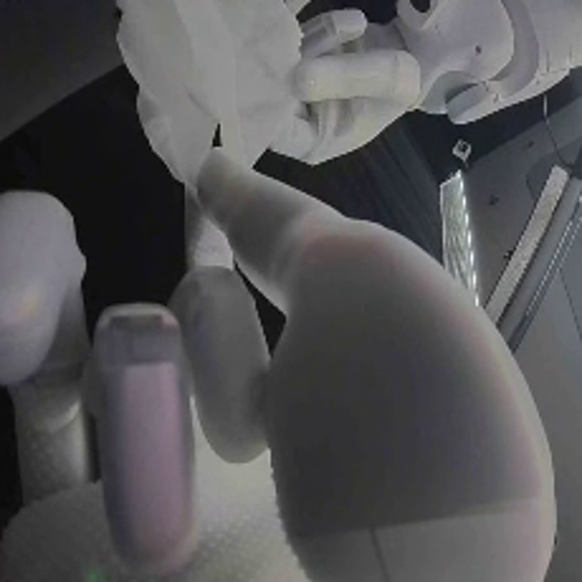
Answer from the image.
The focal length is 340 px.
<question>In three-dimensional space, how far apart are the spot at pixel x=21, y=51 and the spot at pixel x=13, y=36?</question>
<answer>2.2 cm</answer>
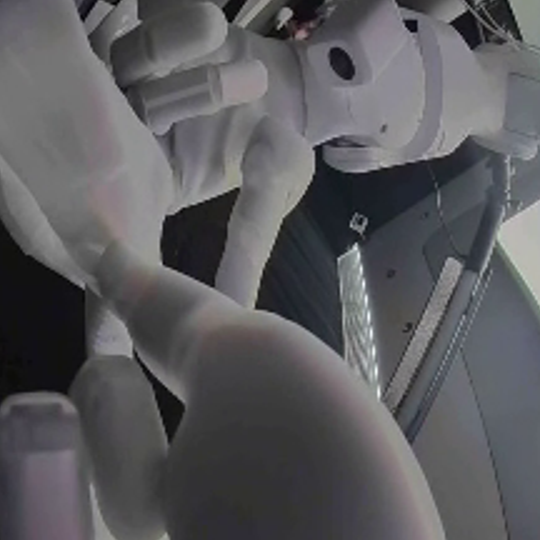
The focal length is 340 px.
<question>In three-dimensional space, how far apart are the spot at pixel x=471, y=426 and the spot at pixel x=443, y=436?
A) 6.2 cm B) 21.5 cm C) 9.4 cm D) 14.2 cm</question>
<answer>D</answer>
